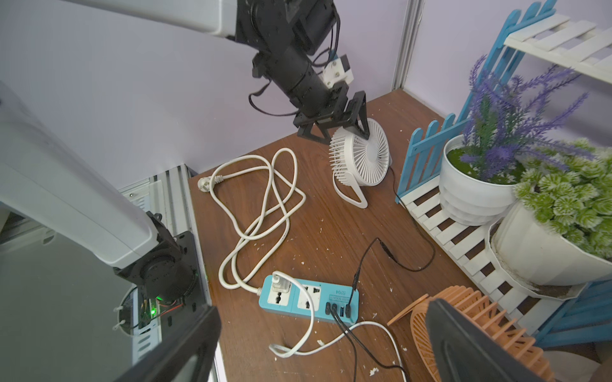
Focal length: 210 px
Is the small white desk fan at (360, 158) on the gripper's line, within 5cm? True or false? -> False.
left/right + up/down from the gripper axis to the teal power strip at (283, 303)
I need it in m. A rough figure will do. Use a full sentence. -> To center the teal power strip at (283, 303) on the tool axis, the gripper moves 0.04m to the left and 0.21m down.
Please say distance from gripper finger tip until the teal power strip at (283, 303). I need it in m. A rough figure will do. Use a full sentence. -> The teal power strip at (283, 303) is located 0.27m from the end effector's fingertips.
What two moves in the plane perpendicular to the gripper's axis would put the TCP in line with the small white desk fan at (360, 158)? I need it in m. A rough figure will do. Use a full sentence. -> The sideways and vertical offset from the gripper's axis to the small white desk fan at (360, 158) is 0.09m to the right and 0.04m down.
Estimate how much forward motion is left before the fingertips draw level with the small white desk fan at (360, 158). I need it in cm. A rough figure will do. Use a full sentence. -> Measured along the approach axis, the fingertips are short of the small white desk fan at (360, 158) by 34cm.
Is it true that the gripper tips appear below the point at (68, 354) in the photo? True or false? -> False.
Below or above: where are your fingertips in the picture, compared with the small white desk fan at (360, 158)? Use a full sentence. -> In the picture, the fingertips are below the small white desk fan at (360, 158).
